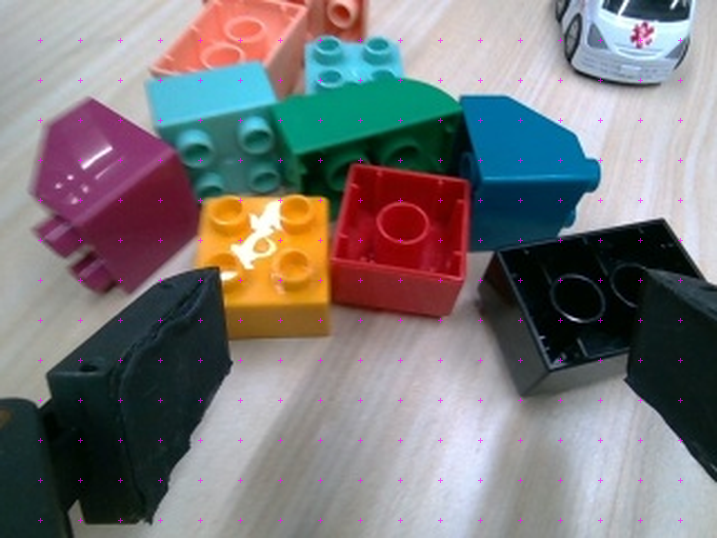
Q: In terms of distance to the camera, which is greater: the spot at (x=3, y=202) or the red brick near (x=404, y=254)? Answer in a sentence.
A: It would be the spot at (x=3, y=202).
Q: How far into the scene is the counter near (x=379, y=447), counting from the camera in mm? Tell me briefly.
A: Roughly 115 millimetres from the viewpoint.
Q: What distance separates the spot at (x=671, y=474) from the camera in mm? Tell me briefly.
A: Close to 113 millimetres.
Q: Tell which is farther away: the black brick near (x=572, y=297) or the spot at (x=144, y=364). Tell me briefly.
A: Probably the black brick near (x=572, y=297).
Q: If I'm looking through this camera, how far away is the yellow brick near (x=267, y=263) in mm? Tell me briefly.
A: About 120 millimetres from the camera.
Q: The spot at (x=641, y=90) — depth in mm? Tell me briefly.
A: Approximately 185 millimetres.
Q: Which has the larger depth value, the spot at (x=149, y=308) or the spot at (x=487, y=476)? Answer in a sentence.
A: The more distant is the spot at (x=487, y=476).
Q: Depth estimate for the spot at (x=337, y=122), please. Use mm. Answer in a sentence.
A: I'd say 130 millimetres.
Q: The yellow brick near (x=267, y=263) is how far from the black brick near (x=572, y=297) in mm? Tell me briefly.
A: Close to 77 millimetres.
